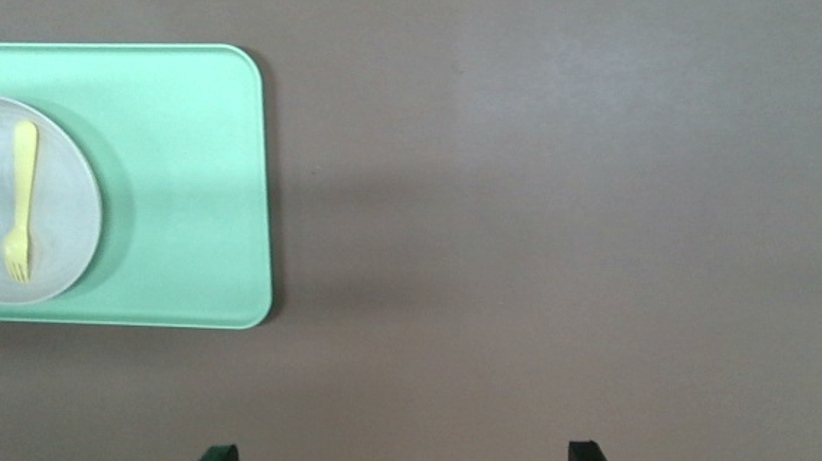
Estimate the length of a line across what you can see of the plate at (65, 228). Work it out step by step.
Real span: about 18.4 cm
Edge pixels: (39, 113), (39, 301)
Span in pixels = 301 - 113 = 188 px
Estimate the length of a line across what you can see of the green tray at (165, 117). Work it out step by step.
Real span: about 26.8 cm
Edge pixels: (124, 45), (124, 323)
Span in pixels = 323 - 45 = 278 px
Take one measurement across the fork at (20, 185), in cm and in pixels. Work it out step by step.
Real span: about 15.8 cm
Edge pixels: (15, 279), (24, 120)
Span in pixels = sqrt((24 - 15)^2 + (279 - 120)^2) = 159 px
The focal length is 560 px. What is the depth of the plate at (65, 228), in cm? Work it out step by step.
Distance from the camera = focal length * real span / span in pixels = 560 * 18.4 / 188 = 54.8 cm
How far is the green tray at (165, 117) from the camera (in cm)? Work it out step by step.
Distance from the camera = focal length * real span / span in pixels = 560 * 26.8 / 278 = 54.0 cm
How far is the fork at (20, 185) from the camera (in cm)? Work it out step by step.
Distance from the camera = focal length * real span / span in pixels = 560 * 15.8 / 159 = 55.6 cm
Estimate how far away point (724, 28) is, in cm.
46.8
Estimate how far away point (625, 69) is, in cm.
48.1
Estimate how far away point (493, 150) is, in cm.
50.3
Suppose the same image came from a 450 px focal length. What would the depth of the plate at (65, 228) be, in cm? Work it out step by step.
Distance from the camera = focal length * real span / span in pixels = 450 * 18.4 / 188 = 44.0 cm
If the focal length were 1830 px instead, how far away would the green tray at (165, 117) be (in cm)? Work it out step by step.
Distance from the camera = focal length * real span / span in pixels = 1830 * 26.8 / 278 = 176.4 cm
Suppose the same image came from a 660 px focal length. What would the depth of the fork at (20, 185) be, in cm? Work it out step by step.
Distance from the camera = focal length * real span / span in pixels = 660 * 15.8 / 159 = 65.6 cm
